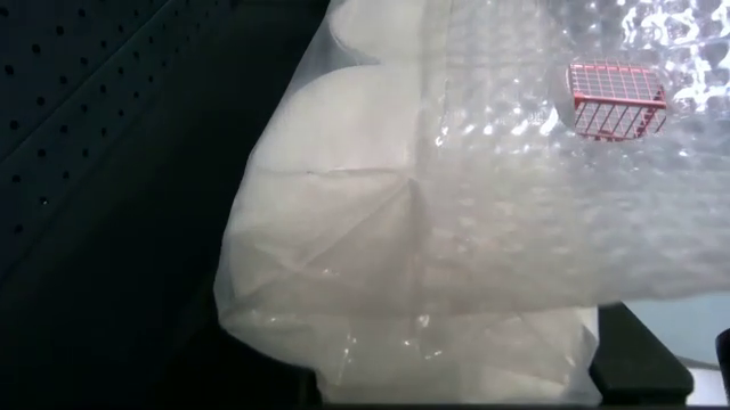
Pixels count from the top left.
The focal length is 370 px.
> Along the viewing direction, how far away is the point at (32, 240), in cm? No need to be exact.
28
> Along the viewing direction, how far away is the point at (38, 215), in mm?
288
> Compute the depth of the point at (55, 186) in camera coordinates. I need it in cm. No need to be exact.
30
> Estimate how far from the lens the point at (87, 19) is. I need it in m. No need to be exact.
0.31
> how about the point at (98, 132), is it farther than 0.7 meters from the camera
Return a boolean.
False
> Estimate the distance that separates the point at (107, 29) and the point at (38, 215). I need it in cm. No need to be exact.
17
